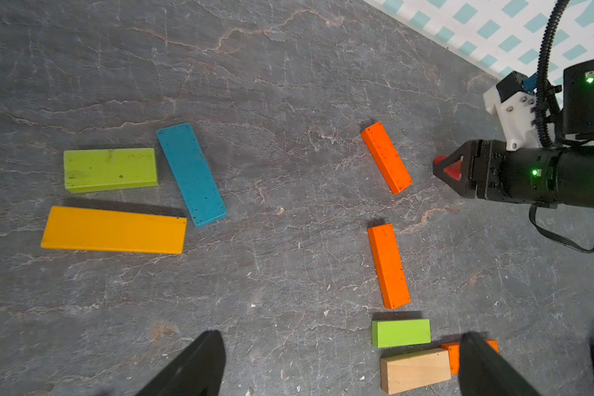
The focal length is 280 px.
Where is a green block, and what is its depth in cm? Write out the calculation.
Pixel: (95, 169)
Edges: (109, 149), (111, 189)
Size in the image = sqrt((111 - 109)^2 + (189 - 149)^2) = 40 px
True size ≈ 3.1 cm
Distance from the camera = focal length * true size / size in the image = 280 * 3.1 / 40 = 21.7 cm
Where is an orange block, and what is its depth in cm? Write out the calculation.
Pixel: (375, 136)
Edges: (369, 126), (404, 189)
Size in the image = sqrt((404 - 369)^2 + (189 - 126)^2) = 72 px
True size ≈ 8.8 cm
Distance from the camera = focal length * true size / size in the image = 280 * 8.8 / 72 = 34.2 cm
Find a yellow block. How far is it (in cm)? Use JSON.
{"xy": [87, 229], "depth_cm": 21.1}
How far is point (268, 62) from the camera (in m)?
0.332
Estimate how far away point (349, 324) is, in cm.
30.3
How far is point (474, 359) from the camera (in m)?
0.085
